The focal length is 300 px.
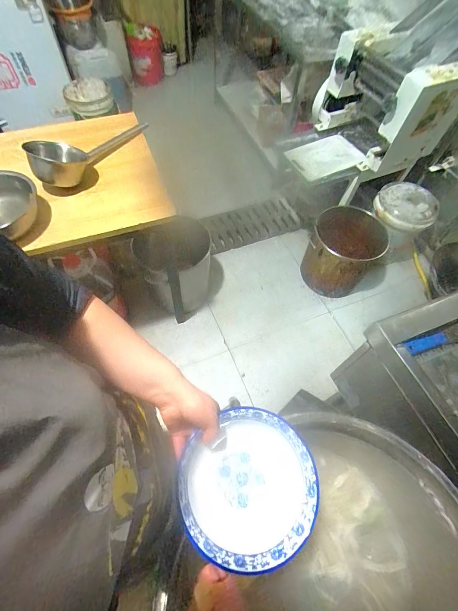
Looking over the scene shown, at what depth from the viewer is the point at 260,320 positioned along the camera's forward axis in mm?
1565

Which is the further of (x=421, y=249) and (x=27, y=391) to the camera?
(x=421, y=249)

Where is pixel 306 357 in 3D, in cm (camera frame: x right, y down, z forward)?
(41.2, 27.8, 160.0)

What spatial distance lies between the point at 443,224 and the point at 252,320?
1.26 meters

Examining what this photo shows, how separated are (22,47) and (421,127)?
83.81 inches

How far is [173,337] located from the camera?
4.864ft

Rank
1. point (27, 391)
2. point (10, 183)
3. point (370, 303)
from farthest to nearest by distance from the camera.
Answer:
point (370, 303), point (10, 183), point (27, 391)

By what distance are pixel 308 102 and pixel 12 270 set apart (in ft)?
6.74

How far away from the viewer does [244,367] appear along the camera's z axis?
146.9cm

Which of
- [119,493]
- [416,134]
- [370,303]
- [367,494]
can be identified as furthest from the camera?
[370,303]

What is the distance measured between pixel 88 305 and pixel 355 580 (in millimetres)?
811

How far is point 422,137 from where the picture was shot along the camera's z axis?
54.69 inches

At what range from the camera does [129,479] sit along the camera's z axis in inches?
12.17

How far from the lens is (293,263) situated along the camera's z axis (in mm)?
1701

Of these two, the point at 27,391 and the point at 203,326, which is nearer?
the point at 27,391

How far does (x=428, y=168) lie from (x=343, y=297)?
0.84m

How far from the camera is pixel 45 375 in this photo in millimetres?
223

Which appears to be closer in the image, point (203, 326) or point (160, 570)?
point (160, 570)

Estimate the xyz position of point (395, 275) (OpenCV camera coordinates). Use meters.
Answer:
(1.013, -0.183, 1.823)

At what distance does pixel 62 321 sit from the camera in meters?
0.37

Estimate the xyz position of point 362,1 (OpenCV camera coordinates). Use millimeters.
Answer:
(823, -1877, 1847)

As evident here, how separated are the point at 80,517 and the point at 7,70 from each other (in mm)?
2280

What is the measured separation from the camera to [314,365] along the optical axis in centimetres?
161.1
